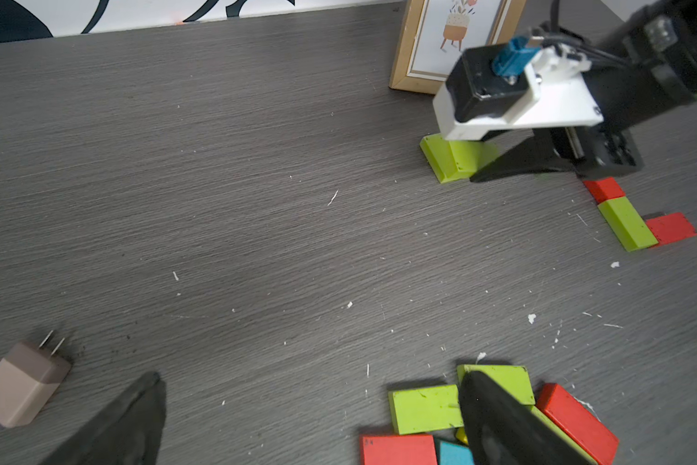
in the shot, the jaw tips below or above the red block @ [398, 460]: above
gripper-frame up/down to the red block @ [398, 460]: down by 0.182 m
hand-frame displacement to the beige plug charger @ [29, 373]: left by 0.216 m / down by 0.121 m / forward by 0.099 m
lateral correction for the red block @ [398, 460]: right
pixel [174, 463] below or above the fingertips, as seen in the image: below
